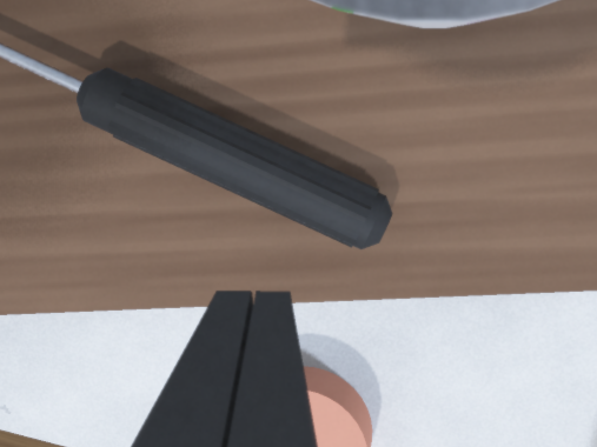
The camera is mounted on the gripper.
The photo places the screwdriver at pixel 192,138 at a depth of 19 centimetres.
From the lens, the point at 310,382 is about 20 centimetres away.
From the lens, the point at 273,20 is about 19 centimetres away.
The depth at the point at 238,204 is 20 centimetres.
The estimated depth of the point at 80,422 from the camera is 22 centimetres.
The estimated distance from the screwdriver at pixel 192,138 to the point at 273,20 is 3 centimetres.
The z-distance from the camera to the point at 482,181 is 19 centimetres.
